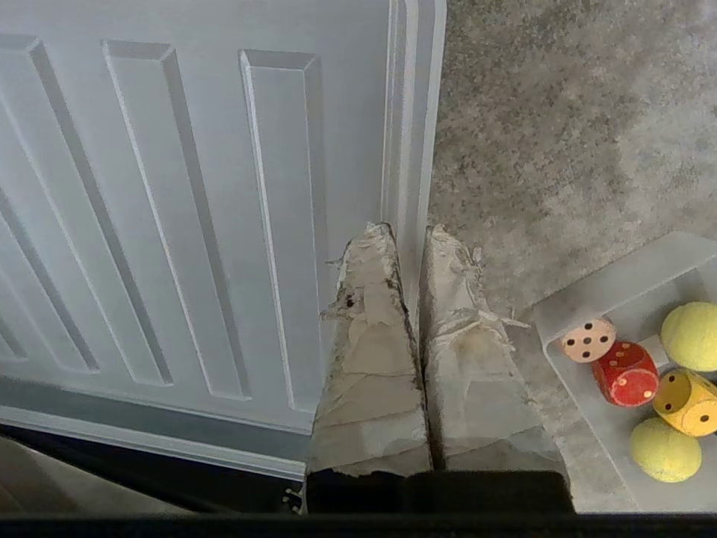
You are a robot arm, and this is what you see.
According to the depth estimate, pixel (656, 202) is 43.9 cm from the camera.
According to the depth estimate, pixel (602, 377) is 47.3 cm from the camera.
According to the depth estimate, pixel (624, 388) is 45.7 cm from the camera.
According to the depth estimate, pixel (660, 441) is 48.4 cm from the camera.
